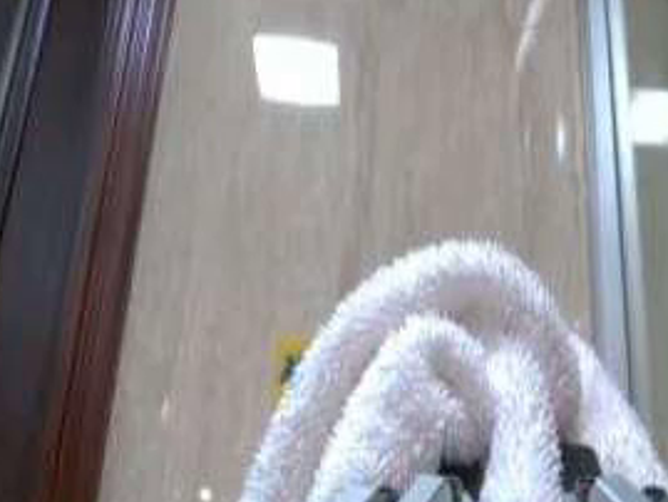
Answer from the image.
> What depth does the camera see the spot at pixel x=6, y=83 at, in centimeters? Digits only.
111.5
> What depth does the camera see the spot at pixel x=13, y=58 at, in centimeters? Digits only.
112.8
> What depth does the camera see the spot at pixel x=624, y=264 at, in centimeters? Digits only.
87.9
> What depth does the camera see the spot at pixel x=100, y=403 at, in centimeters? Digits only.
86.3
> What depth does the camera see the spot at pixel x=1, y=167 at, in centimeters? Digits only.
107.7
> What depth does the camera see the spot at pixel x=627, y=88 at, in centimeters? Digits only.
93.6
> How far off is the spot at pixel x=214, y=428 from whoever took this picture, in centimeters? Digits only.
86.8
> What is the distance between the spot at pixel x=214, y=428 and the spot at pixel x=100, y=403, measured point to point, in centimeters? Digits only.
11.3
